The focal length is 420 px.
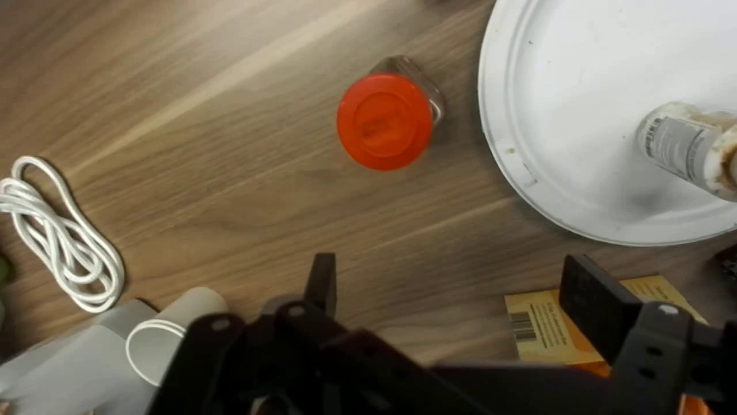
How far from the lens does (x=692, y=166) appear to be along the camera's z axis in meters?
0.214

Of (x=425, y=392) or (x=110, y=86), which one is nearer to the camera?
(x=425, y=392)

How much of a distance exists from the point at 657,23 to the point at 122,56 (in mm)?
357

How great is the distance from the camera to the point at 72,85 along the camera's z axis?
0.326 metres

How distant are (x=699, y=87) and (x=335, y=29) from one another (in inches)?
9.01

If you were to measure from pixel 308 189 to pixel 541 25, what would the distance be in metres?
0.192

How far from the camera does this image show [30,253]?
396 mm

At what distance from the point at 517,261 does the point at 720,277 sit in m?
0.137

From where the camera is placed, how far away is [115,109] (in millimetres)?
327

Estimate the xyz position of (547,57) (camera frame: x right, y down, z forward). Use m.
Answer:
(0.111, -0.095, 0.264)

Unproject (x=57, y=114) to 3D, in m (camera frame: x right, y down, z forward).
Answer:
(-0.250, -0.076, 0.337)

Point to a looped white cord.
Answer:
(69, 248)

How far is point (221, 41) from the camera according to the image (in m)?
0.295

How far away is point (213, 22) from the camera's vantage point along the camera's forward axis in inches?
11.48

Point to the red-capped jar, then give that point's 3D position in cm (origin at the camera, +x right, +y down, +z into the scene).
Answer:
(384, 121), at (0.6, -3.9, 18.9)

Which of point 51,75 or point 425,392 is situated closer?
point 425,392

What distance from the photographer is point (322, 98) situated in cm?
29.8

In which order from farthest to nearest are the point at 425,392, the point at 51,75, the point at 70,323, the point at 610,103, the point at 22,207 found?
1. the point at 70,323
2. the point at 22,207
3. the point at 51,75
4. the point at 610,103
5. the point at 425,392

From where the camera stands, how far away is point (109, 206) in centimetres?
36.0
